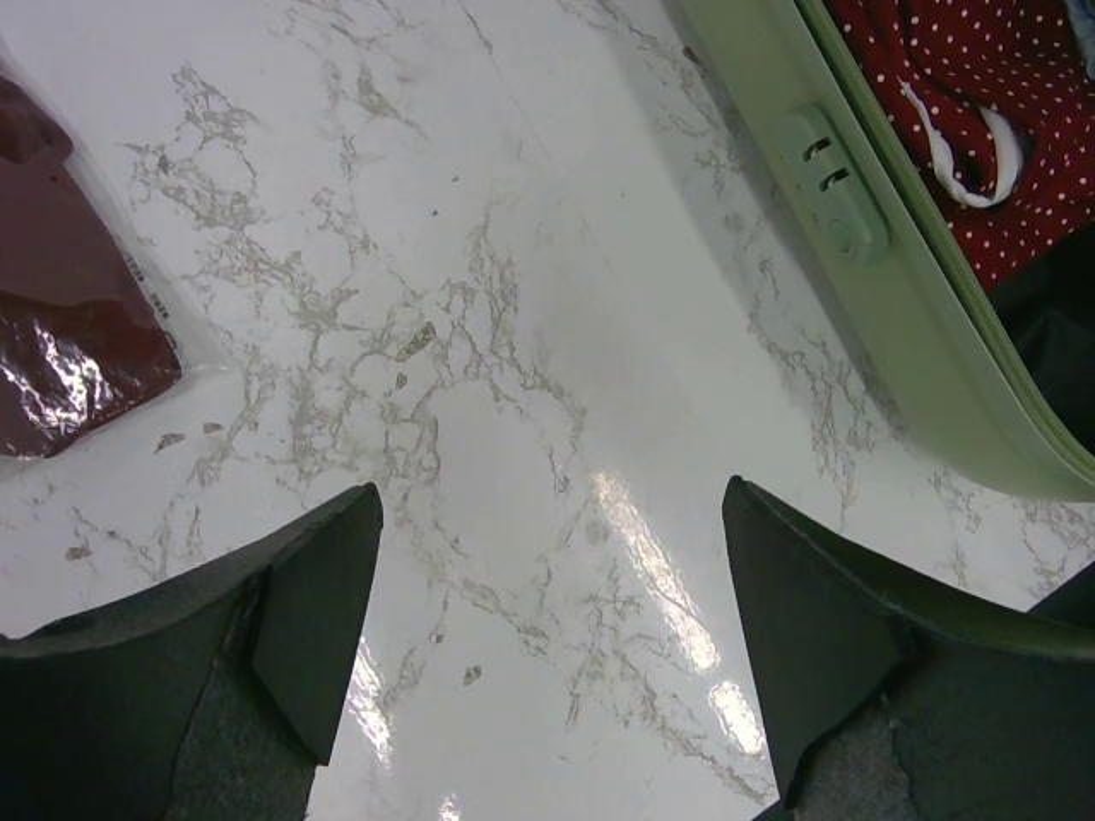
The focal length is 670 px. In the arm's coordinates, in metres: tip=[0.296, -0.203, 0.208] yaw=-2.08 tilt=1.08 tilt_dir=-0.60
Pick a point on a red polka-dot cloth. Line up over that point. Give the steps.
Red polka-dot cloth: at (1001, 55)
Spot straight below the gripper: (489, 521)
Gap right in the picture ≈ 0.243 m
Gap up in the picture ≈ 0.225 m
Picture right, in the arm's axes = (cos(yaw), sin(yaw)) = (cos(-2.08), sin(-2.08)) = (-0.487, -0.873)
Picture up, in the arm's axes = (-sin(yaw), cos(yaw)) = (0.873, -0.487)
Move = gap right * picture right + gap up * picture up = 0.243 * (-0.487, -0.873) + 0.225 * (0.873, -0.487) = (0.078, -0.322) m
Goal = tip + move = (0.296, -0.203) + (0.078, -0.322) = (0.374, -0.525) m
Length of the move = sqrt(0.078^2 + (-0.322)^2) = 0.331 m
Already lined up (within 0.02 m)? 0.331 >= 0.02, so no
